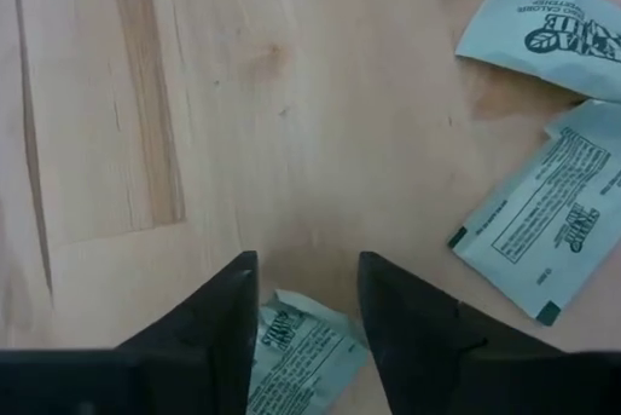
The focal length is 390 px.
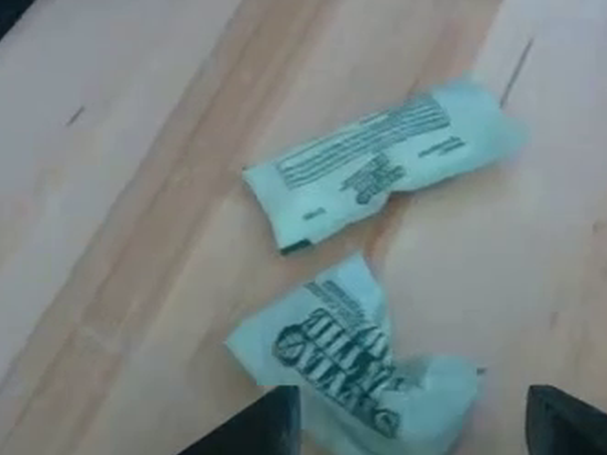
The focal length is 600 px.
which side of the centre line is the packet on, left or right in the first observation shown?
Right.

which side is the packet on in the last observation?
Right.

